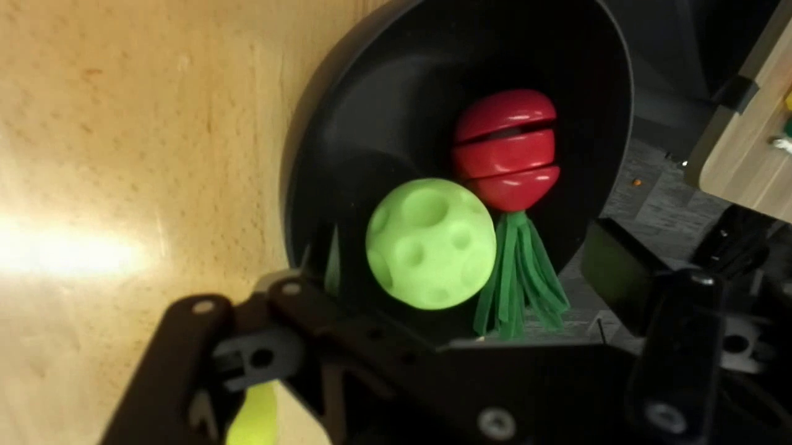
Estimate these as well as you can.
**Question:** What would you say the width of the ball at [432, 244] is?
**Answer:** Around 6.3 centimeters across.

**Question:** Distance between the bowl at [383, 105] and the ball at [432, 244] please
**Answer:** Roughly 7.4 centimeters.

